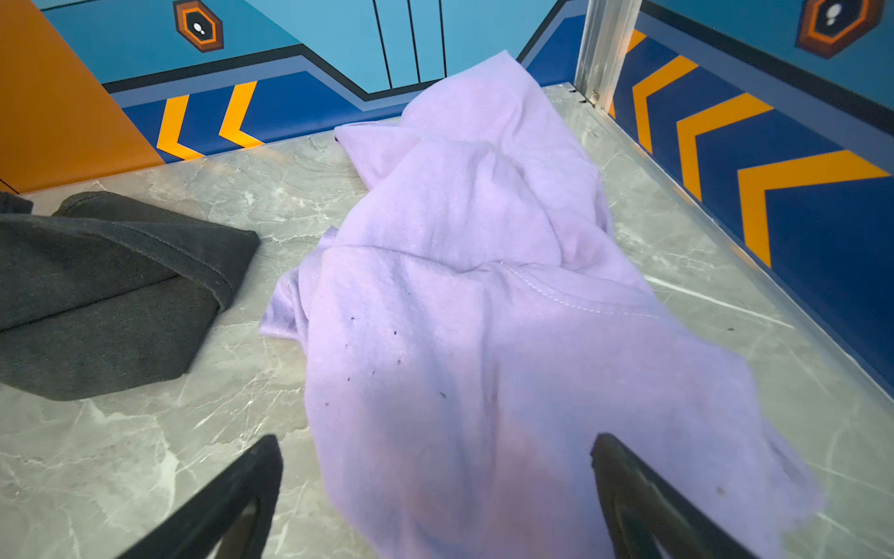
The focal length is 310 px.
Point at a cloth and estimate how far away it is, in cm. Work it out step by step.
Pixel: (459, 290)
Edges: (336, 509), (644, 279)
Apparent size = sqrt((644 - 336)^2 + (509 - 279)^2) = 384 px
Real size ≈ 18.2 cm
Distance = focal length * real size / apparent size = 310 * 18.2 / 384 = 14.7 cm
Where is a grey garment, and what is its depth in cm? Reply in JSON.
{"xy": [111, 290], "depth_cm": 19.1}
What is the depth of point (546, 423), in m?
0.132
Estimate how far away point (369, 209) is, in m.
0.176
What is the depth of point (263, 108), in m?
0.402
